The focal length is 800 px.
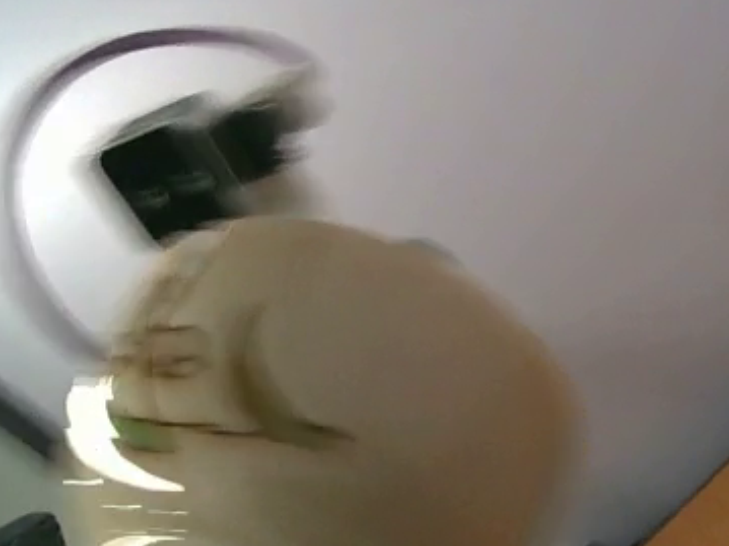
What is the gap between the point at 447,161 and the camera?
790 millimetres

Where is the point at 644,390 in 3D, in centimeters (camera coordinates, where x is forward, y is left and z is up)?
(81.8, -29.8, -12.6)

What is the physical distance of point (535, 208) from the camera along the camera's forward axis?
2.595 ft

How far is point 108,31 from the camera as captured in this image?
30.57 inches

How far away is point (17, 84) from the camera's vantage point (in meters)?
0.794

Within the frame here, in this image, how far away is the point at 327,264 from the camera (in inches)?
6.62

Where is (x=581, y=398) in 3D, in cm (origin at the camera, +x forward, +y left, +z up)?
(82.9, -23.3, -13.5)

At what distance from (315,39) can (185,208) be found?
0.542m

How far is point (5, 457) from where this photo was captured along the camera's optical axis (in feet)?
2.926

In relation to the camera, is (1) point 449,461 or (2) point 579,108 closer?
(1) point 449,461

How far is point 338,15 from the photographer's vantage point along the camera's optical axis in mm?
764

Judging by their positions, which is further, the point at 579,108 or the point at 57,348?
the point at 57,348

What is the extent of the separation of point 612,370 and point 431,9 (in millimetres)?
410

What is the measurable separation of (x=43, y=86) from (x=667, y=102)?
1.976 feet

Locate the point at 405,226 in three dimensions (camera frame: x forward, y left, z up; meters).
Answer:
(0.810, -0.043, 0.047)

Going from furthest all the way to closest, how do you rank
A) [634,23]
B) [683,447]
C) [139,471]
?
[683,447]
[634,23]
[139,471]

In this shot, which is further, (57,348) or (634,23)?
(57,348)

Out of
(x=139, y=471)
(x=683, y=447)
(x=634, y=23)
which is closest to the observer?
(x=139, y=471)

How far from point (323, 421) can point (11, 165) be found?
0.759 m

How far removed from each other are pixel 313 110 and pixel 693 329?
447mm

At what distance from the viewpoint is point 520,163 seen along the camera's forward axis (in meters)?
0.783

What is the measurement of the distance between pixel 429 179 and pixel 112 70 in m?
0.318

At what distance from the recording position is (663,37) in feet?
2.426
